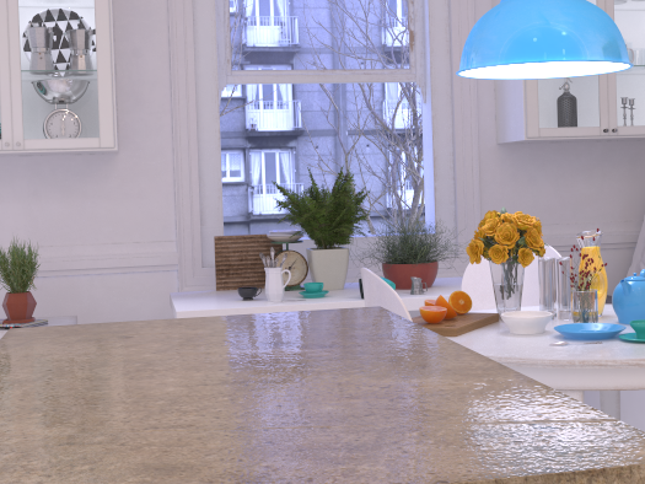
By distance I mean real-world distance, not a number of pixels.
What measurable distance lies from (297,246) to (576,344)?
8.13ft

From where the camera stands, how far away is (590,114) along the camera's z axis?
16.2ft

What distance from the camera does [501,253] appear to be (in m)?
3.25

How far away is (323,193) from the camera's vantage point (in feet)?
15.2

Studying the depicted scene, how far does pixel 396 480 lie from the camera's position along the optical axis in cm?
85

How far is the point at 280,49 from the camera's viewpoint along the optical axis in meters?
5.22

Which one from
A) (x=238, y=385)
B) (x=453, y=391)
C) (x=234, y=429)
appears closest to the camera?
(x=234, y=429)

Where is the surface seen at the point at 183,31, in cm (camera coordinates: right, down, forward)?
(-63, -96, 499)

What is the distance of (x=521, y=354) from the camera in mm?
2708

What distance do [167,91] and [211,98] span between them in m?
0.21

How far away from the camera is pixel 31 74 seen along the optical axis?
4507 mm

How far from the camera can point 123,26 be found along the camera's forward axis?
4.94 metres

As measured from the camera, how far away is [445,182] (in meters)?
5.27

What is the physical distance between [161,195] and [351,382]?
3837 millimetres

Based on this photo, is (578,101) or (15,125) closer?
(15,125)

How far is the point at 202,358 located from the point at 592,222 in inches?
164

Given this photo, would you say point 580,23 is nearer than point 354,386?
No

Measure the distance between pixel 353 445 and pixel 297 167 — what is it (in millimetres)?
7555

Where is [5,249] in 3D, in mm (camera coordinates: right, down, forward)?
(-1394, 33, 4904)

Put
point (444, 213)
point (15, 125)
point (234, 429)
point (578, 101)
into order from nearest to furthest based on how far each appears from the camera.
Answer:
1. point (234, 429)
2. point (15, 125)
3. point (578, 101)
4. point (444, 213)

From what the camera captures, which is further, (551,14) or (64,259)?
(64,259)

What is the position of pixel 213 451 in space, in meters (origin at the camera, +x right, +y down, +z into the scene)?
(-0.10, 0.18, 0.97)

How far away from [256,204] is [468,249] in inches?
205
